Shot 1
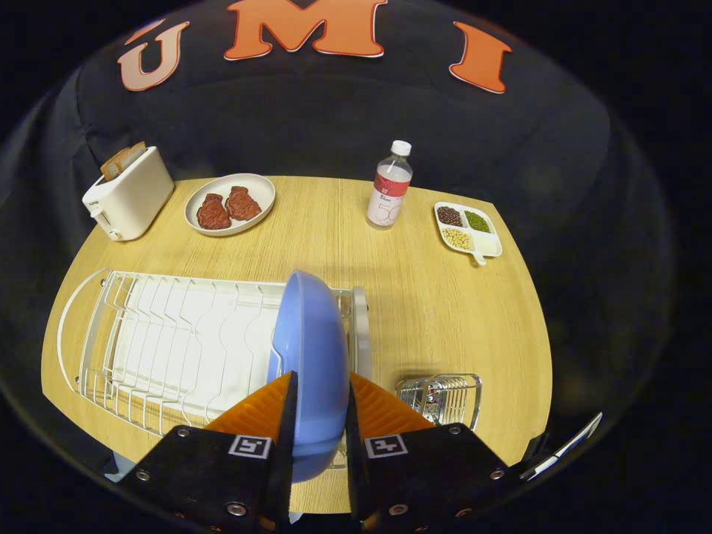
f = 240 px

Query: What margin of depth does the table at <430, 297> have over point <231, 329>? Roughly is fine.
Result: roughly 9 centimeters
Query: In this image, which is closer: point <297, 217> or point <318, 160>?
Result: point <297, 217>
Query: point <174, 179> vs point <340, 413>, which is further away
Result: point <174, 179>
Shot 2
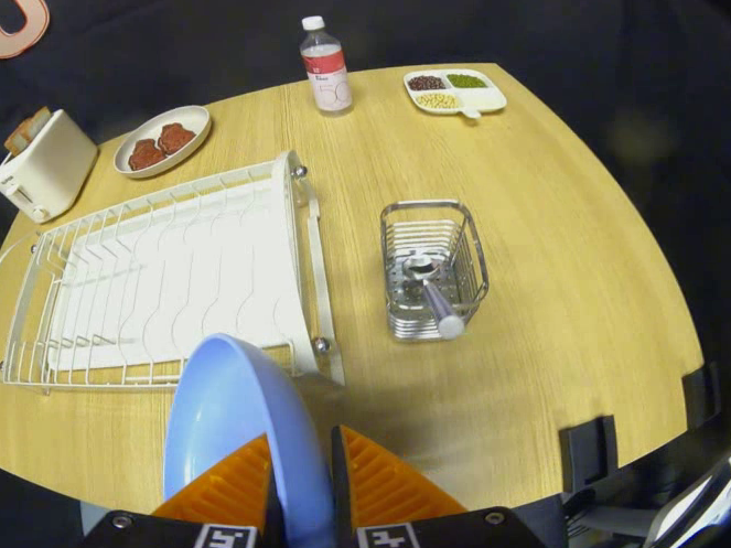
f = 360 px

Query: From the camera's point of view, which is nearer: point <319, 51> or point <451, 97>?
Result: point <319, 51>
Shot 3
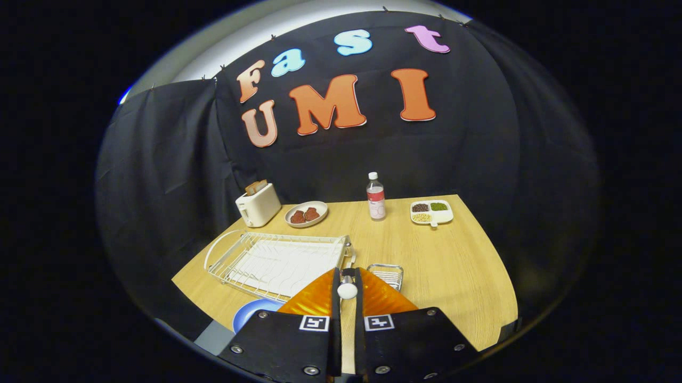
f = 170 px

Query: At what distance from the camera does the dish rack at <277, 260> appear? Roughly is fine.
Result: roughly 47 centimeters
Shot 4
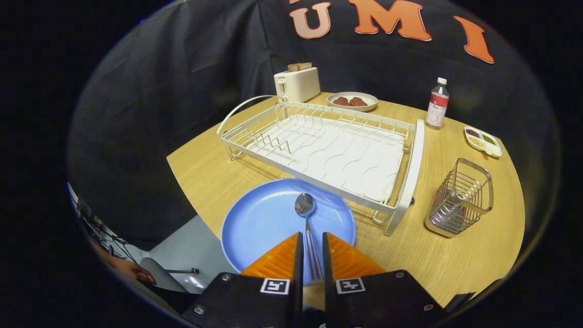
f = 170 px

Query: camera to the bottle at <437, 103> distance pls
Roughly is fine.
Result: roughly 32 centimeters
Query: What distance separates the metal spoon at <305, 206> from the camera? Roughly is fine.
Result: roughly 23 centimeters
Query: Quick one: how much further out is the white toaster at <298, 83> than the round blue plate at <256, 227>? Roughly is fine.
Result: roughly 32 centimeters
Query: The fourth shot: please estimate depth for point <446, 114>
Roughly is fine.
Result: roughly 43 centimeters
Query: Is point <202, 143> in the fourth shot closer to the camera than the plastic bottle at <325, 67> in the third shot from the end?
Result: no
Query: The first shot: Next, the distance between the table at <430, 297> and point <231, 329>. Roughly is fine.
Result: roughly 30 centimeters
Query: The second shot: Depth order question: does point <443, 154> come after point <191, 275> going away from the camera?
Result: yes
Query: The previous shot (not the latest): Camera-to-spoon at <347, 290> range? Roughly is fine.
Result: roughly 10 centimeters
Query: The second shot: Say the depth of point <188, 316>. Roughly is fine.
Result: roughly 34 centimeters
